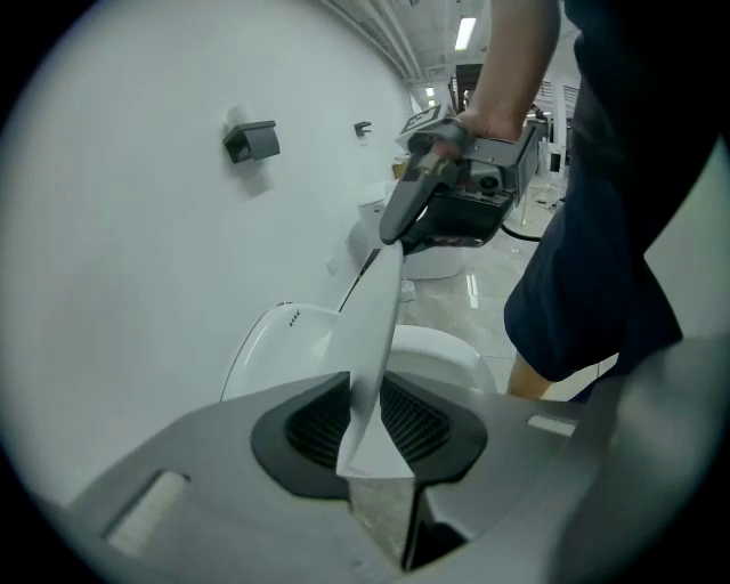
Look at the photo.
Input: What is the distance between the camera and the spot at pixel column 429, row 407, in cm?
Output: I'd estimate 6.5cm.
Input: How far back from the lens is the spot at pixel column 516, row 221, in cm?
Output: 140.0cm or so.
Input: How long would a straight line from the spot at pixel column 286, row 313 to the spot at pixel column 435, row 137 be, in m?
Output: Straight line: 0.458m.
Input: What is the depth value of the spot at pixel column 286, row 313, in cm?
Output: Close to 43.1cm.
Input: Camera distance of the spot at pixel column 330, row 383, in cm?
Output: Its depth is about 9.0cm.
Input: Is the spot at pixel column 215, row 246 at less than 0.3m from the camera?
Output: No.
